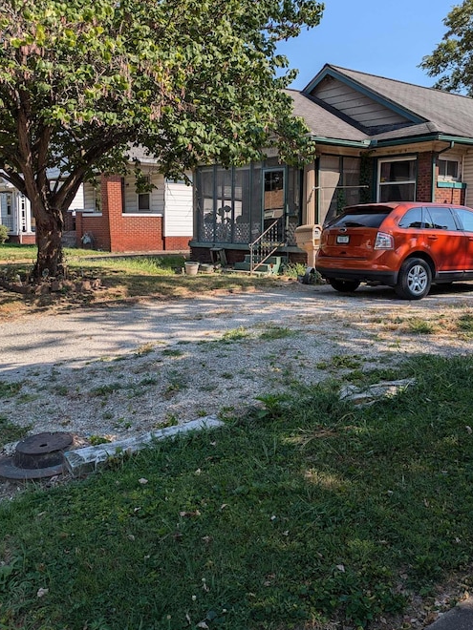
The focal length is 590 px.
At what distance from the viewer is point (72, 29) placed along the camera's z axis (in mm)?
7033

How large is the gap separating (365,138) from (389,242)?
7.03 meters

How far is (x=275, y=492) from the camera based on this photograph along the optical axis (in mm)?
3278

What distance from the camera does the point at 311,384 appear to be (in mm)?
5191

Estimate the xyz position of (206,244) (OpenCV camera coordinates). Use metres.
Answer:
(-0.96, -2.28, 19.10)

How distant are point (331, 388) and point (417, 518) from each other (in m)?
2.07

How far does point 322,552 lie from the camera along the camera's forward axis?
8.98ft

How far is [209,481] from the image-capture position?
342 cm

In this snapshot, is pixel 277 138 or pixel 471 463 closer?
pixel 471 463

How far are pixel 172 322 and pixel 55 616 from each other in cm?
633

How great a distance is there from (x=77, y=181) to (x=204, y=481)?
943cm

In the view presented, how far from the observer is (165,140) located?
1034cm

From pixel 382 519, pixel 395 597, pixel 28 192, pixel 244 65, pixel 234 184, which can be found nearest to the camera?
pixel 395 597

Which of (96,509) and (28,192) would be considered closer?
(96,509)

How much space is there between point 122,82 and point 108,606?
22.1ft

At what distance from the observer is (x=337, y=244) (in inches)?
428

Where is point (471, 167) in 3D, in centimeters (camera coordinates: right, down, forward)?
(667, -419, 1664)

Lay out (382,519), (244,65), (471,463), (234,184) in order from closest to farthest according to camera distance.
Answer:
(382,519), (471,463), (244,65), (234,184)

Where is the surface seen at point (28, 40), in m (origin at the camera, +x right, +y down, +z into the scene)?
(-2.32, -3.06, 6.50)

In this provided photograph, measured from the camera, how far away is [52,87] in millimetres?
7393

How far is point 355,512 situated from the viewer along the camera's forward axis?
3055 millimetres

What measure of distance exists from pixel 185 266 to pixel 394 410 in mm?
11875

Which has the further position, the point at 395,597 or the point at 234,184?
the point at 234,184
